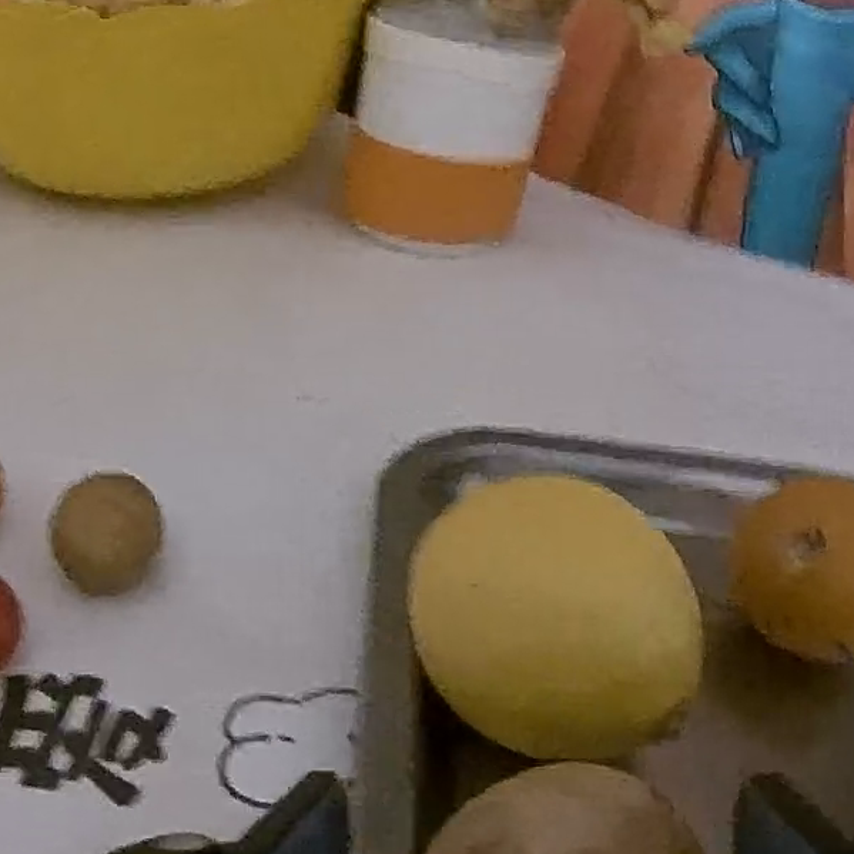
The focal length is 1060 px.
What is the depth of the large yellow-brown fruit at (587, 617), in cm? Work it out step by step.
True size ≈ 5.7 cm
Edges: (409, 617), (699, 617)
Size in pixels = 699 - 409 = 290 px
Distance = focal length · true size / size in pixels = 1060 · 5.7 / 290 = 20.8 cm
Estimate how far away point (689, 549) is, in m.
0.293
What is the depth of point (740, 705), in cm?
24.6
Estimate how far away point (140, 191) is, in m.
0.392
